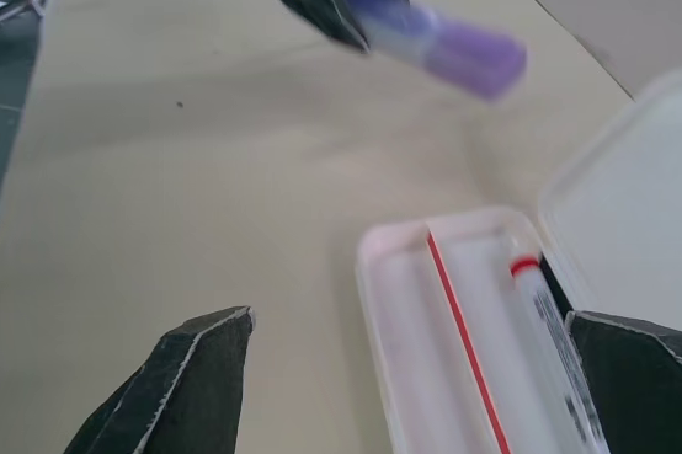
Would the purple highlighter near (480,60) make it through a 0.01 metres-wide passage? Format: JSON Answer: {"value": false}
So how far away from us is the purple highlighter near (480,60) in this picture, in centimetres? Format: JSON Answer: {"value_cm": 21}
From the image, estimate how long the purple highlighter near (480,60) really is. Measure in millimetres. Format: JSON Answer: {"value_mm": 88}
